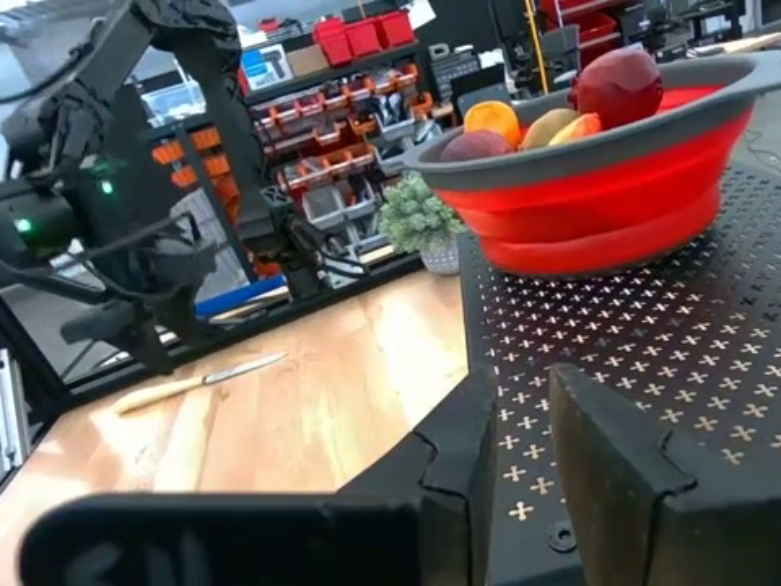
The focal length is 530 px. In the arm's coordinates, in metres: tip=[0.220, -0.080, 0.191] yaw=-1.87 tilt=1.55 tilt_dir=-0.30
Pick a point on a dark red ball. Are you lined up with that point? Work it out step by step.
Dark red ball: at (617, 80)
Going straight down, the gripper lands: below the image
Offset right in the image ≈ 0.086 m
Offset up in the image ≈ 0.219 m
Image right, in the arm's axes = (cos(yaw), sin(yaw)) = (cos(-1.87), sin(-1.87)) = (-0.295, -0.956)
Image up, in the arm's axes = (-sin(yaw), cos(yaw)) = (0.956, -0.295)
Move = offset right × image right + offset up × image up = 0.086 × (-0.295, -0.956) + 0.219 × (0.956, -0.295) = (0.184, -0.147) m
New position = tip + move = (0.220, -0.080) + (0.184, -0.147) = (0.404, -0.227) m
Length of the move = √(0.184² + (-0.147)²) = 0.236 m
Lined up (within 0.02 m)? 0.236 ≥ 0.02, so no
